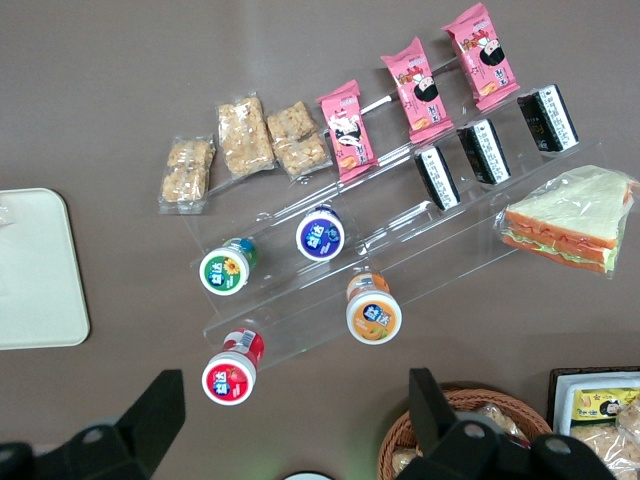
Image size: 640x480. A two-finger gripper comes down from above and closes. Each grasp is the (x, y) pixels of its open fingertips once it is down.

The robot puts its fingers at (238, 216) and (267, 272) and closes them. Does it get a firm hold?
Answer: No

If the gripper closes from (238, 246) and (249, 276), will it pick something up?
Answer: No

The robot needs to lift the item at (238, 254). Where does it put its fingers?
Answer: [[207, 243], [251, 287]]

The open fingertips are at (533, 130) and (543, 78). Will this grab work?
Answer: No

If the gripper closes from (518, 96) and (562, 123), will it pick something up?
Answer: No

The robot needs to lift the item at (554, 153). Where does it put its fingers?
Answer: [[527, 157], [565, 91]]

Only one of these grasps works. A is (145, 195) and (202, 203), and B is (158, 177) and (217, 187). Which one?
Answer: B

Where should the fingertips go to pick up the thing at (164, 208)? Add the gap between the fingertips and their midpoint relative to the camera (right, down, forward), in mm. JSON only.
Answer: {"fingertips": [[158, 172], [216, 179]], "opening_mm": 89, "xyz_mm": [-205, -97, 575]}

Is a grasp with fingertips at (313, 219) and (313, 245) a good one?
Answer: No

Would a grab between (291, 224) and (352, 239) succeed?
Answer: Yes

